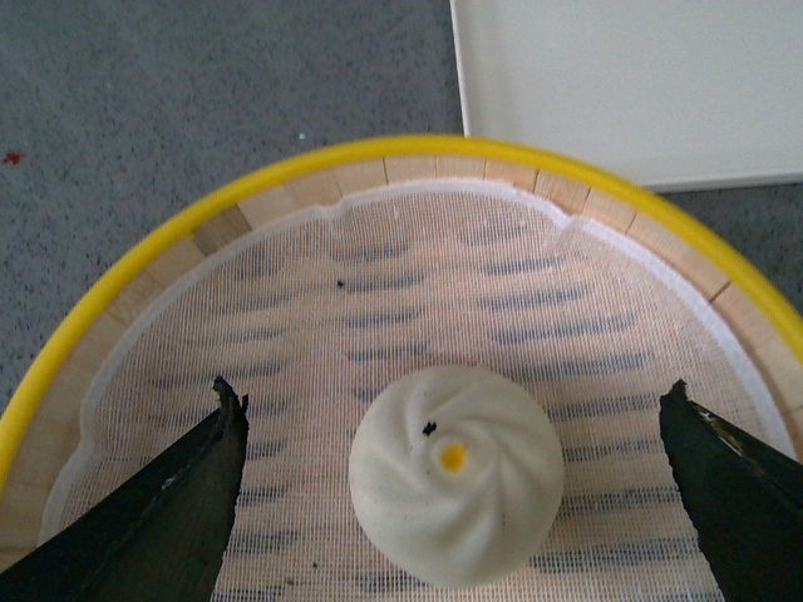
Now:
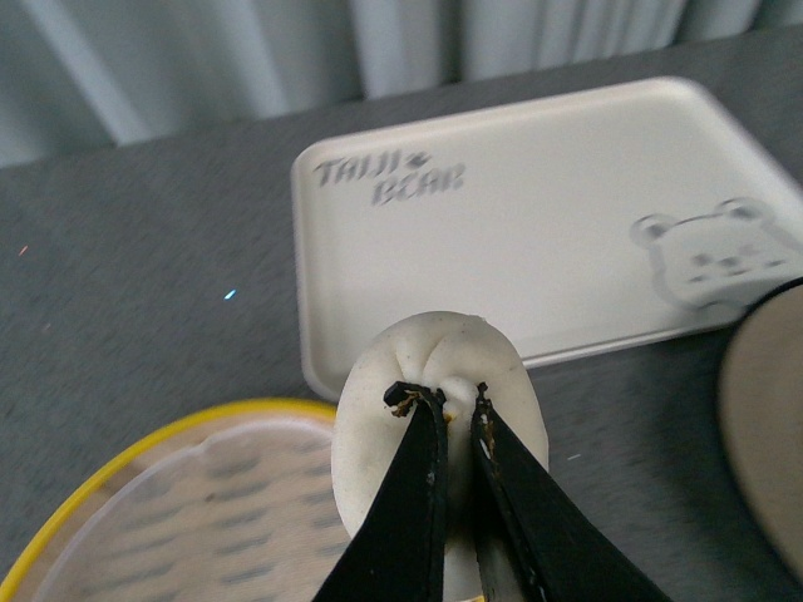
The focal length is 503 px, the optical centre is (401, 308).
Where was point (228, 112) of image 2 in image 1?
out of view
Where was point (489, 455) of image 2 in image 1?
on the gripper
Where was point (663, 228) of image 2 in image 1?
out of view
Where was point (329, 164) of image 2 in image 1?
out of view
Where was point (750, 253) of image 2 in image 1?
out of view
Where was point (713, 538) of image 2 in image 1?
out of view
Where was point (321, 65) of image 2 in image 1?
out of view
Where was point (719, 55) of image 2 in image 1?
out of view
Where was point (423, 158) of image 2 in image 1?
out of view
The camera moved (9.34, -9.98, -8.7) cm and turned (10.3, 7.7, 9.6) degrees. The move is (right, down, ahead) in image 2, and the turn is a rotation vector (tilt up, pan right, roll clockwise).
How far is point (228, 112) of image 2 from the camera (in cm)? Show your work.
Match in image 1: out of view, so can't triangulate
Depth by eye ≈ 50.3 cm
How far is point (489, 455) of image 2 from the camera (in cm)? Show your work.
Match in image 1: it moves with the camera, so can't triangulate
Depth by eye ≈ 7.8 cm
